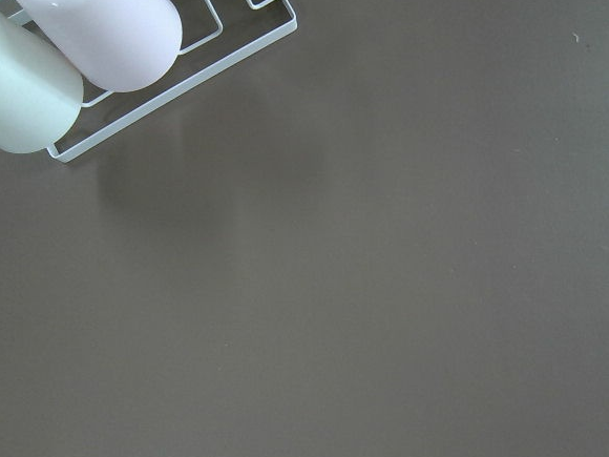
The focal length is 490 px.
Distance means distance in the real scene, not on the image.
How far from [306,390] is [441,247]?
0.152 metres

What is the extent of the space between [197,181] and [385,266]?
6.56 inches

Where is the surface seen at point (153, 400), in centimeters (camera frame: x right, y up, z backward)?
(-11.8, -13.5, -38.2)

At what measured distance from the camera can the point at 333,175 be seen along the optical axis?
0.393m

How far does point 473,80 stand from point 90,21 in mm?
280

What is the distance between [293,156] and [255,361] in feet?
0.546

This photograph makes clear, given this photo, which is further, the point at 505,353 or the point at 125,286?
the point at 125,286

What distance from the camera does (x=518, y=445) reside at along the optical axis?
0.355 metres

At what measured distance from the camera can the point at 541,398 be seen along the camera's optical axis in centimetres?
35.8

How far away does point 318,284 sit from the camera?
1.256 ft

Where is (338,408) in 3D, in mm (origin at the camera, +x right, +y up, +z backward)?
(26, -137, -369)

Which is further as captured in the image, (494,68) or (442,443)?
(494,68)

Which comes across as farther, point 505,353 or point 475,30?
point 475,30

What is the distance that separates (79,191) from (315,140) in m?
0.200

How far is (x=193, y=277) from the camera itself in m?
0.392

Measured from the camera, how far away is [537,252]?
1.219ft

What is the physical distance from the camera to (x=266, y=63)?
41.0 cm

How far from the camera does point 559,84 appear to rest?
1.270 feet

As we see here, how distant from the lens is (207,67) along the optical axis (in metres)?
0.411

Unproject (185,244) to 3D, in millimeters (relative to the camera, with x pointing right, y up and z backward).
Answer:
(-96, -13, -396)

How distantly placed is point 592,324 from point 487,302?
0.079m
